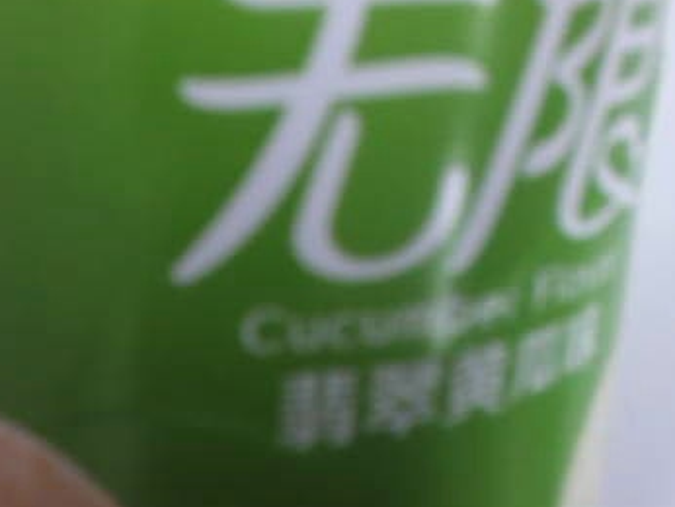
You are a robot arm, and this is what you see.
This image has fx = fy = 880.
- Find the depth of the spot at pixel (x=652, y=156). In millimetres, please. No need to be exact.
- 114 mm
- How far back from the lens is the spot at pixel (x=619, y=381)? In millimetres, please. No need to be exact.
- 121 mm
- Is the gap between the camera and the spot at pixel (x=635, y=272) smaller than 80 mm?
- no
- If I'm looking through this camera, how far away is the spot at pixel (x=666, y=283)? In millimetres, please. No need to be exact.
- 119 mm
